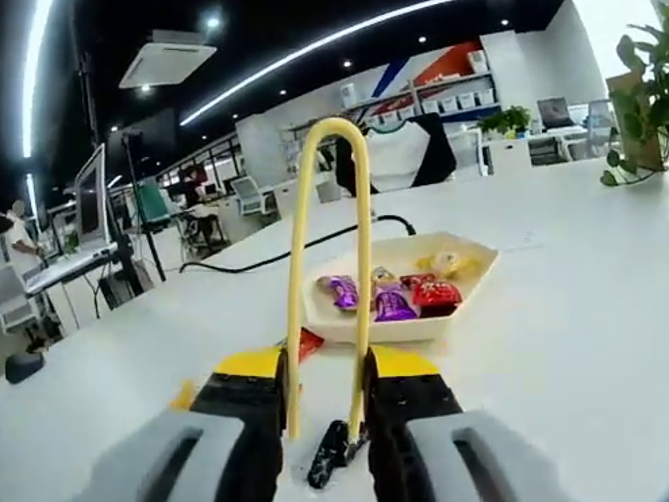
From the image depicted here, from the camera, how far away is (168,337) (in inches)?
12.54

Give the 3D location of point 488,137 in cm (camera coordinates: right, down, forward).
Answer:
(169.9, -118.9, 259.7)

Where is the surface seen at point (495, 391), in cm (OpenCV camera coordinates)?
(10.2, 9.3, 14.5)

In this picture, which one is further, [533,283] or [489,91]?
[489,91]

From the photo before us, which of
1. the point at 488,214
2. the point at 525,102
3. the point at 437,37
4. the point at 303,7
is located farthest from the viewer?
the point at 437,37

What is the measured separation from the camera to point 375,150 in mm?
1064

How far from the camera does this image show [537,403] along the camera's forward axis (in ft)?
0.40

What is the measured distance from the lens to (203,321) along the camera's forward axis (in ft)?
1.15

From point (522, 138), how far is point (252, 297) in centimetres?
259.5

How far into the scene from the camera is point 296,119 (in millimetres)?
5383

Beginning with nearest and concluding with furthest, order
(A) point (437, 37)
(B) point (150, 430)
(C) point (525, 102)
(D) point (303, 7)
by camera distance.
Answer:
(B) point (150, 430) → (D) point (303, 7) → (C) point (525, 102) → (A) point (437, 37)

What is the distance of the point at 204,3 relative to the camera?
1.82m

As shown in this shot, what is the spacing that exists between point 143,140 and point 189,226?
116.99 inches

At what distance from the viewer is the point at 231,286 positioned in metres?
0.46

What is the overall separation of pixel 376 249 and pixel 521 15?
5.16m

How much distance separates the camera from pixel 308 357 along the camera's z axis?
238 millimetres

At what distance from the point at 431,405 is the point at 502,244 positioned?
339 mm

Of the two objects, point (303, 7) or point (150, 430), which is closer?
point (150, 430)

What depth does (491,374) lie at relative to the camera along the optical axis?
6.33 inches

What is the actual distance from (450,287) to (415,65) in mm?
5245

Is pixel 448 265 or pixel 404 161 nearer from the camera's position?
pixel 448 265

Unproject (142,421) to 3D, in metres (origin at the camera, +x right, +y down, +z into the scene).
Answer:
(-0.161, 0.154, 0.171)

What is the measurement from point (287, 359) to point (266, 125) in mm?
6298
